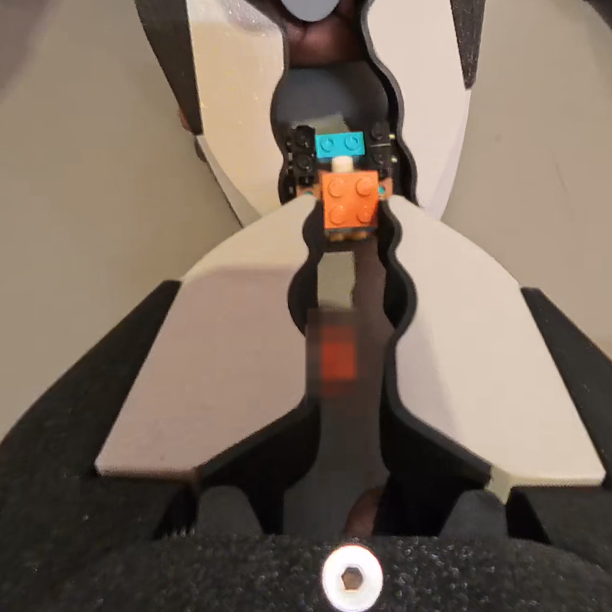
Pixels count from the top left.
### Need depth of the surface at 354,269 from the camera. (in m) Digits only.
0.18

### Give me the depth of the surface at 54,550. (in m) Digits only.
0.06

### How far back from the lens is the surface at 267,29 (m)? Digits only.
0.14

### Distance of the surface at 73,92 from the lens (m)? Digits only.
0.22

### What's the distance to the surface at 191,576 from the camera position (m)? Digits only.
0.06

